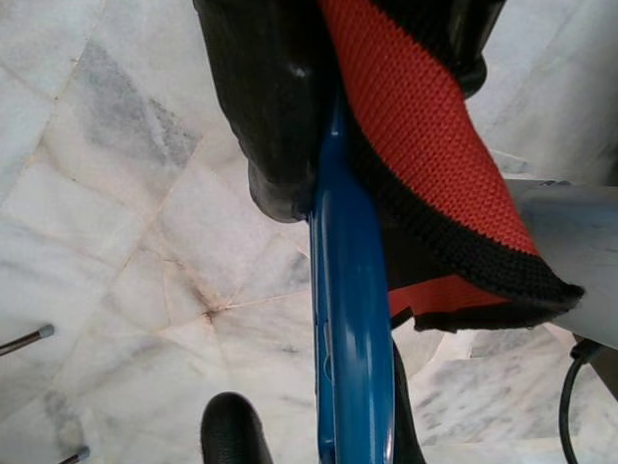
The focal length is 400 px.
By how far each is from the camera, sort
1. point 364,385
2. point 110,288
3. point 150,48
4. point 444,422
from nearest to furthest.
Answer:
point 364,385
point 150,48
point 110,288
point 444,422

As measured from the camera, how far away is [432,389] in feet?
3.486

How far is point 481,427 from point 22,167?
4.374 ft

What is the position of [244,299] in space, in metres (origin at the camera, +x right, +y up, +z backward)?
(-0.152, -0.157, -0.922)

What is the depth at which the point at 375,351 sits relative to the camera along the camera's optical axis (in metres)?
0.062

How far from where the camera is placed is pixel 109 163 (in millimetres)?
784

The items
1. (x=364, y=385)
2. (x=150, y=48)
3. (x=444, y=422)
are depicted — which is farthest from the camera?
(x=444, y=422)

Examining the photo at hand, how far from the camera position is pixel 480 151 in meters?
0.063

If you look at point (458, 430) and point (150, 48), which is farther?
point (458, 430)

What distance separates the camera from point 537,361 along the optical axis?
105.7 centimetres

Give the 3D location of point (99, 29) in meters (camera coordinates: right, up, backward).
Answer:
(-0.374, 0.361, -0.697)

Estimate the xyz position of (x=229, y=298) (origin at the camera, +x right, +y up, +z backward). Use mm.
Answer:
(-186, -155, -919)

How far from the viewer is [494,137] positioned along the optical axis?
831 millimetres

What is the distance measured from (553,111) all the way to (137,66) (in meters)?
0.835

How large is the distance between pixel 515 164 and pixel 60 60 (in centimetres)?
92.9

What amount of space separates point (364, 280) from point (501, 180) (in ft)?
0.092

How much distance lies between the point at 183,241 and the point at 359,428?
33.22 inches

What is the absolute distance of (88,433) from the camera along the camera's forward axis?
40.92 inches

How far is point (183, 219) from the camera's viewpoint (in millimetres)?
839

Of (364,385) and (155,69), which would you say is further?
(155,69)

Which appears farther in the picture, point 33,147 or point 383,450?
point 33,147

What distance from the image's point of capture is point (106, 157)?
779 millimetres

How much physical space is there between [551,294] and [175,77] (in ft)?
2.575
